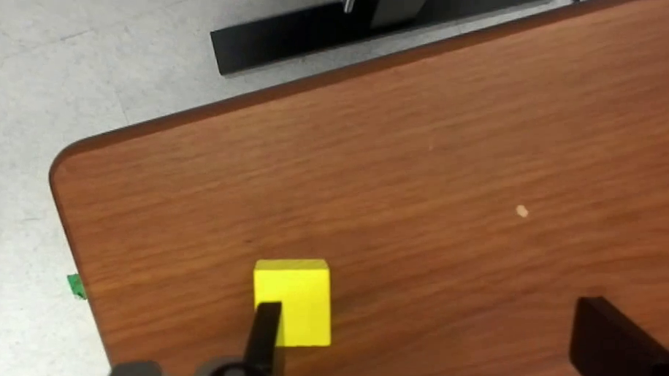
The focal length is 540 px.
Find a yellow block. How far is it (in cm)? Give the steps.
Location: (291, 281)
Endpoints: (291, 259), (293, 346)
Size in pixels = sqrt((293 - 291)**2 + (346 - 259)**2) = 87 px
Physical size ~ 3.8 cm
Distance = focal length * physical size / size in pixels = 540 * 3.8 / 87 = 23.6 cm
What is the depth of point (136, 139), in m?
0.231
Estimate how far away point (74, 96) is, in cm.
94.6
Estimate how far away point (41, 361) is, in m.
1.033
